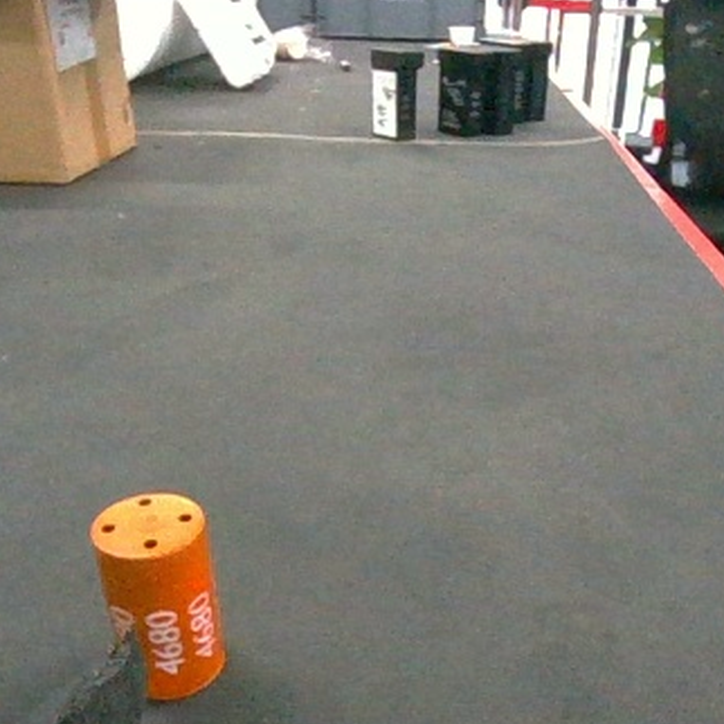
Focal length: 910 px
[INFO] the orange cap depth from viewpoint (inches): 14.2
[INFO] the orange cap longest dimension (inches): 3.5
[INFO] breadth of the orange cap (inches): 1.7
